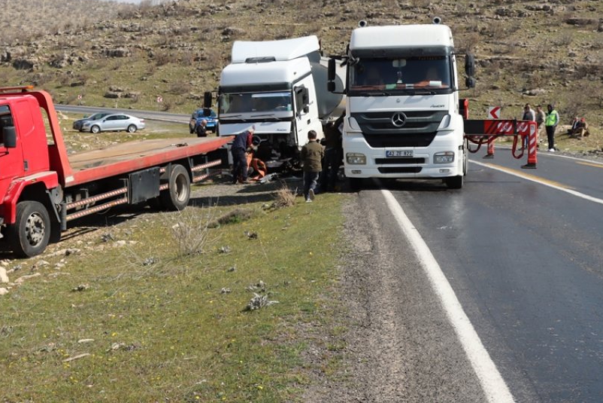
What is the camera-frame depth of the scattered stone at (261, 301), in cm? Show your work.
Edges: (244, 310), (276, 300)
Real size across the view ≈ 32.0 cm
Size in the image = √((276 - 244)² + (310 - 300)²) = 34 px
Focal length ≈ 790 px
Distance from the camera = focal length × real size / size in the image = 790 × 32.0 / 34 = 743.5 cm
